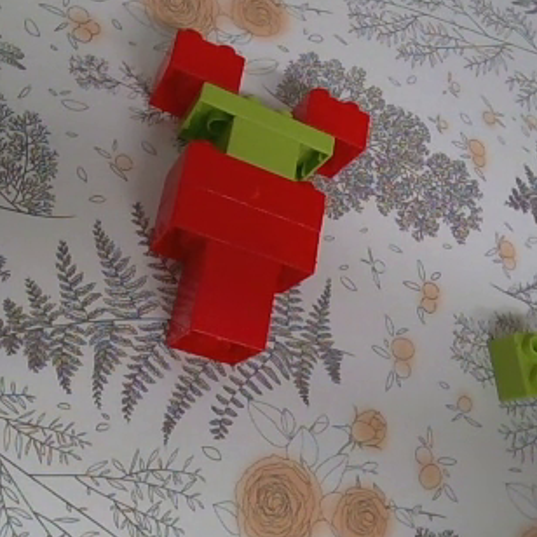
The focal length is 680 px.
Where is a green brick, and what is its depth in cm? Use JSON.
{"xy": [530, 368], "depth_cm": 33.2}
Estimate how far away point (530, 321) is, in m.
0.36
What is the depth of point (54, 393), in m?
0.26
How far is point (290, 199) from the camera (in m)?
0.28
